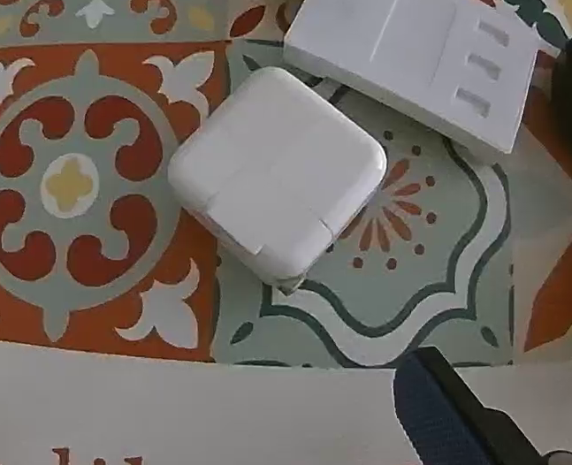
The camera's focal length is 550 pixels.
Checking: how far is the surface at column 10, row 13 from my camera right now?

Its depth is about 168 mm.

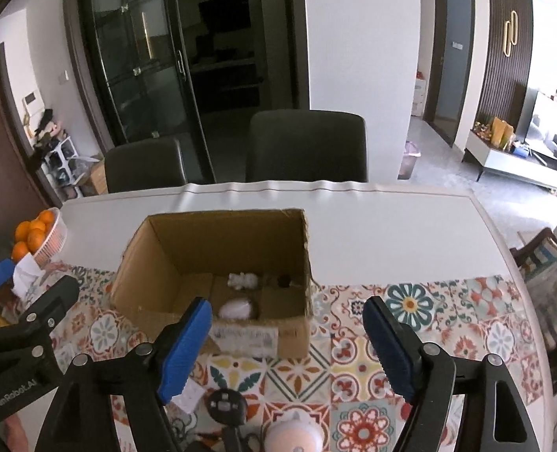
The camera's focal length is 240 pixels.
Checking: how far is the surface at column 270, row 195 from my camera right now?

Its depth is about 581 mm.

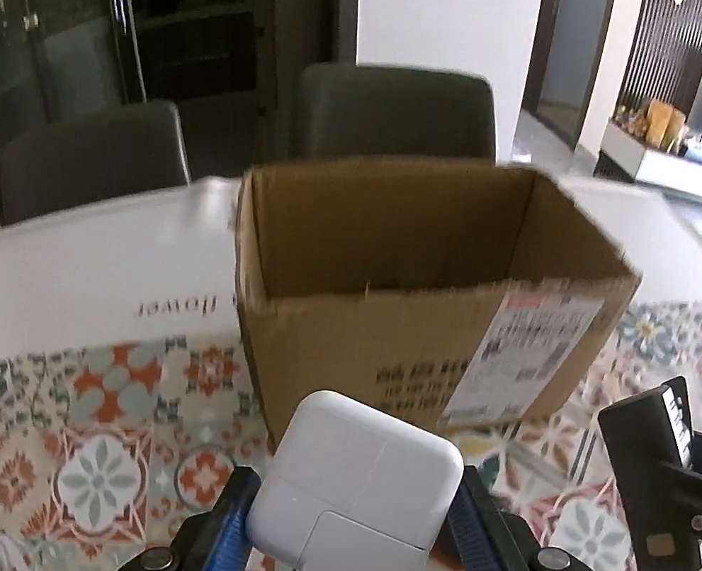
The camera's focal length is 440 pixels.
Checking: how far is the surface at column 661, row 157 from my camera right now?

Its depth is about 1993 mm.

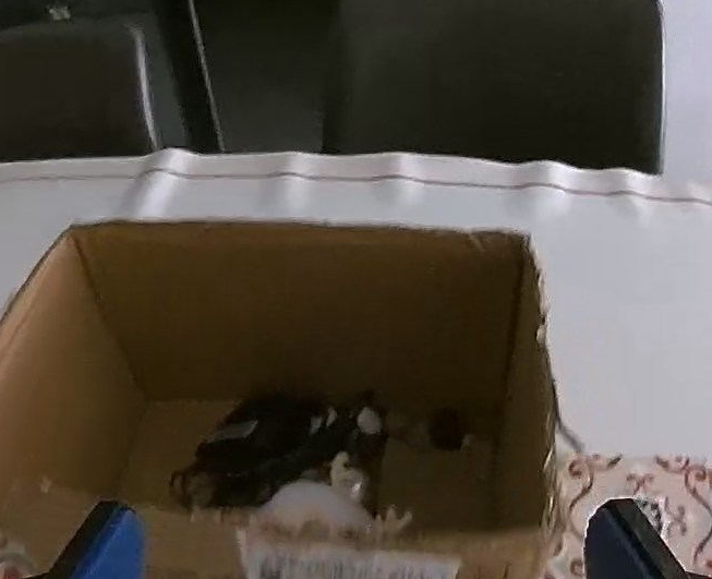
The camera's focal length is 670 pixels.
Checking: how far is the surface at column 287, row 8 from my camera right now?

Its depth is about 2721 mm.

